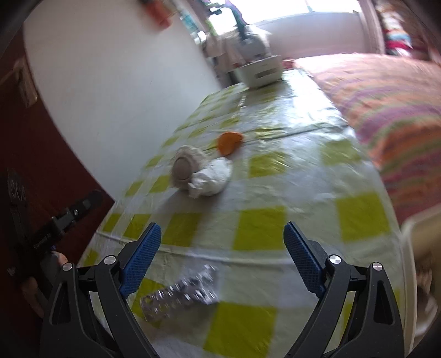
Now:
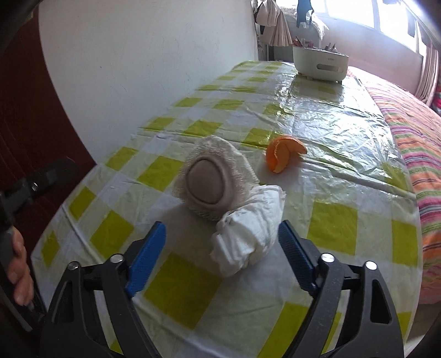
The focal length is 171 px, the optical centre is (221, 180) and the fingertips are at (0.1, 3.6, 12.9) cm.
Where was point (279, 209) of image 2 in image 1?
[224, 166]
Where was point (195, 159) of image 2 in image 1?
[175, 160]
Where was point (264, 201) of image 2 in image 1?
[212, 163]
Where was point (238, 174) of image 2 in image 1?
[196, 157]
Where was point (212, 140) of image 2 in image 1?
[181, 147]
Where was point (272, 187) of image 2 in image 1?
[219, 158]
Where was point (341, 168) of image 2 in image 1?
[272, 135]
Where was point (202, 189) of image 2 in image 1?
[181, 173]
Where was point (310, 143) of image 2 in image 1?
[250, 131]
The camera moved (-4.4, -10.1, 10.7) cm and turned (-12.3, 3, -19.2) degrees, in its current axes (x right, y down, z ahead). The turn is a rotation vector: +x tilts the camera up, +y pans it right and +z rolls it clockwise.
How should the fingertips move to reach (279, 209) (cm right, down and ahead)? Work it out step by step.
Same point in image 1: (224, 166)
Lens distortion: small
Without the rotation = (224, 166) rotated by (12.3, -3, 19.2) degrees = (226, 129)
Disparity in y = 129 - 209 = -80 px
Pixels from centre = 129 - 180 = -51 px
Depth = (focal length · move down - pixels from centre · move ahead) / disparity = (171 · (-10.1) - (-51) · 10.7) / (-80) = (-1727.1 - (-545.7)) / (-80) = -1181.4 / (-80) = 14.8 cm
Right of the camera ≈ 5.3 cm
Down from the camera ≈ 2.7 cm
Offset = (right, down, depth) - fingertips = (5.3, 2.7, 14.8) - (0.1, 3.6, 12.9) = (5.2, -0.9, 1.9) cm
Between the fingers? no
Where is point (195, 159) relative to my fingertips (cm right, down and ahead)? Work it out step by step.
Same point in image 1: (175, 160)
Lens distortion: small
Without the rotation = (175, 160) rotated by (12.3, -3, 19.2) degrees = (179, 104)
Disparity in y = 104 - 159 = -55 px
Pixels from centre = 104 - 180 = -76 px
Depth = (focal length · move down - pixels from centre · move ahead) / disparity = (171 · (-10.1) - (-76) · 10.7) / (-55) = (-1727.1 - (-813.2)) / (-55) = -913.9 / (-55) = 16.6 cm
Right of the camera = (x - centre x) · depth / focal length = (195 - 221) · 16.6 / 171 = -2.5 cm
Down from the camera = (y - centre y) · depth / focal length = (159 - 180) · 16.6 / 171 = -2.0 cm
Offset = (right, down, depth) - fingertips = (-2.5, -2.0, 16.6) - (0.1, 3.6, 12.9) = (-2.6, -5.6, 3.7) cm
Between the fingers? no
